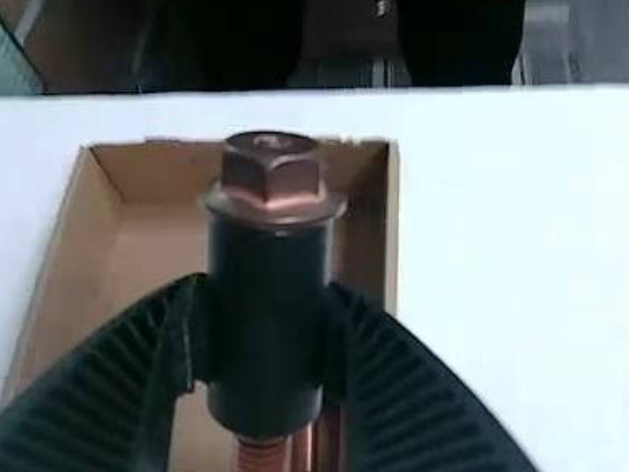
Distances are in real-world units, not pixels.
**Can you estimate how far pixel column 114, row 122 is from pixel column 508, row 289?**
242 mm.

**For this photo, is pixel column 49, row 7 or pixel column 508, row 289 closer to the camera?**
Pixel column 508, row 289.

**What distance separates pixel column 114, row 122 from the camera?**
437 mm.

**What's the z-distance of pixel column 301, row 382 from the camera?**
136 mm.

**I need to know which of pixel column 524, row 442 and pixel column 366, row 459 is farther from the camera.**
Pixel column 524, row 442.

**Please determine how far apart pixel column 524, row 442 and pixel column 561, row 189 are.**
128 mm.

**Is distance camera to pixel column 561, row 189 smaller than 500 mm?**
Yes.

